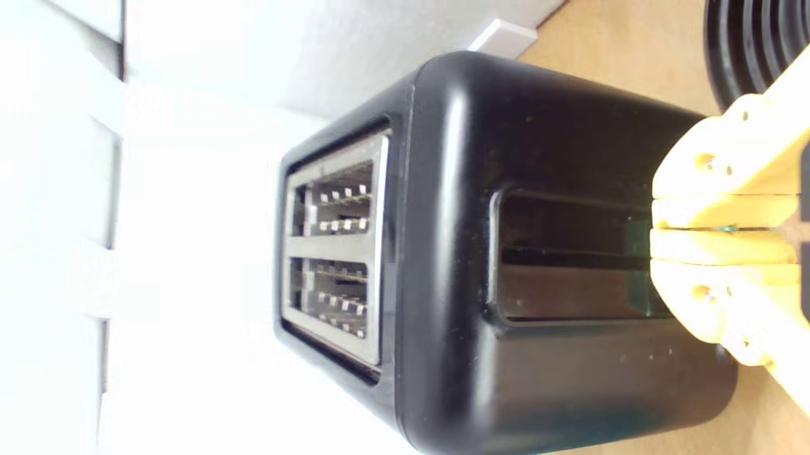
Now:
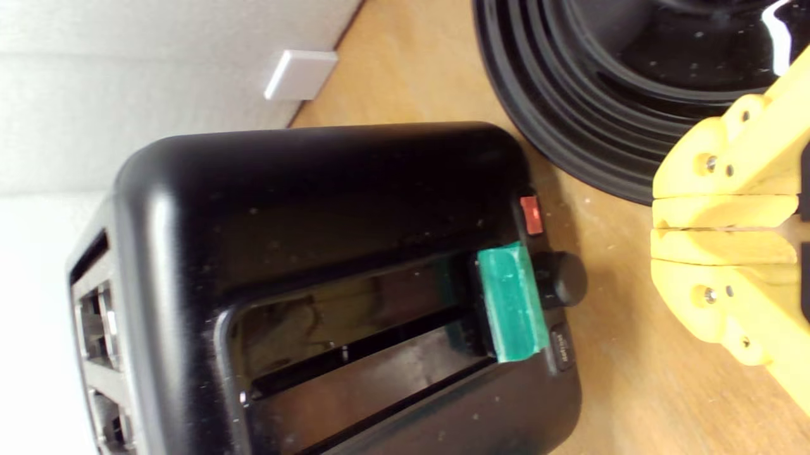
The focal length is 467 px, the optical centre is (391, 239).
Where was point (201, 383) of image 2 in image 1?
[472, 234]
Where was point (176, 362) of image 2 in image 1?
[454, 214]
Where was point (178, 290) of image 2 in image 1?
[467, 163]
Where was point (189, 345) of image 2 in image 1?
[469, 204]
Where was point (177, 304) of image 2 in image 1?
[464, 173]
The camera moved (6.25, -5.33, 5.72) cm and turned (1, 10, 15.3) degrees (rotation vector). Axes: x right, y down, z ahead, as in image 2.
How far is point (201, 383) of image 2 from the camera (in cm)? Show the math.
In image 1: (472, 234)
Lens distortion: small
Without the rotation = (472, 234) rotated by (-1, -10, -15.3) degrees = (388, 232)
Shift in x = 388 - 201 = 187 px
Pixels from centre = 388 - 391 = -3 px
Depth = (focal length * move right - pixels from centre * move ahead) / shift = (467 * 6.25 - (-3) * 5.72) / 187 = (2918.75 - (-17.16)) / 187 = 2935.91 / 187 = 15.7 cm
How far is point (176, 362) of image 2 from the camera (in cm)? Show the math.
In image 1: (454, 214)
Lens distortion: small
Without the rotation = (454, 214) rotated by (-1, -10, -15.3) degrees = (365, 217)
Shift in x = 365 - 176 = 189 px
Pixels from centre = 365 - 391 = -26 px
Depth = (focal length * move right - pixels from centre * move ahead) / shift = (467 * 6.25 - (-26) * 5.72) / 189 = (2918.75 - (-148.72)) / 189 = 3067.47 / 189 = 16.2 cm
